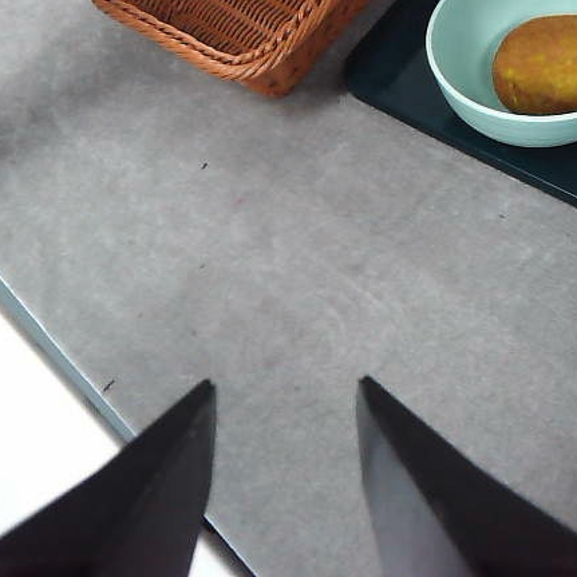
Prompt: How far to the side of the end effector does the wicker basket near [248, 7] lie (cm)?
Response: 2.7 left

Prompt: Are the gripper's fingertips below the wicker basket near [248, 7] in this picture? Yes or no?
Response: Yes.

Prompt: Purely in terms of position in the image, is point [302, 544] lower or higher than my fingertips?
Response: Lower.

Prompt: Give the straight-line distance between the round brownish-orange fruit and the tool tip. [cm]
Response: 26.5

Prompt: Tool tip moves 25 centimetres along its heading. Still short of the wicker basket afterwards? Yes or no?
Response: Yes.

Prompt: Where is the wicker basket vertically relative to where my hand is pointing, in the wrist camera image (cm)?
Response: 8.0 up

